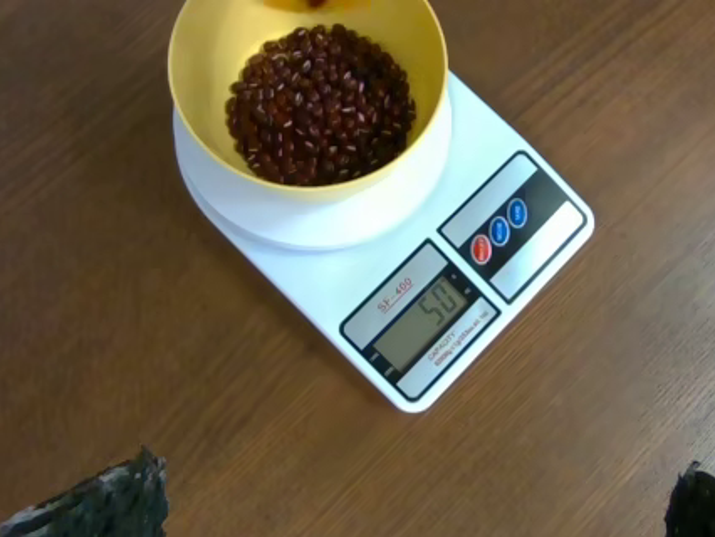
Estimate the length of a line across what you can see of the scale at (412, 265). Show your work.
Physical span ≈ 15.1 cm
Edge pixels: (276, 286), (471, 91)
Span in pixels = sqrt((471 - 276)^2 + (286 - 91)^2) = 276 px
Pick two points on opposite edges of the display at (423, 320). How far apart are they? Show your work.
Physical span ≈ 5.1 cm
Edge pixels: (387, 358), (455, 288)
Span in pixels = sqrt((455 - 387)^2 + (358 - 288)^2) = 98 px
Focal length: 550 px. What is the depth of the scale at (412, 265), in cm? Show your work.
Distance = focal length * physical span / span in pixels = 550 * 15.1 / 276 = 30.1 cm
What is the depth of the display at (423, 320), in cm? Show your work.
Distance = focal length * physical span / span in pixels = 550 * 5.1 / 98 = 28.6 cm
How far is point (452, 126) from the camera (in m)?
0.29
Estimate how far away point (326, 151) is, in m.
0.27
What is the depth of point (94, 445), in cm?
28.1
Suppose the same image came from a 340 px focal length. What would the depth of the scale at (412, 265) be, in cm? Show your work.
Distance = focal length * physical span / span in pixels = 340 * 15.1 / 276 = 18.6 cm
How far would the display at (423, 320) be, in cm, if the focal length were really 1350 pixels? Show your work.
Distance = focal length * physical span / span in pixels = 1350 * 5.1 / 98 = 70.3 cm
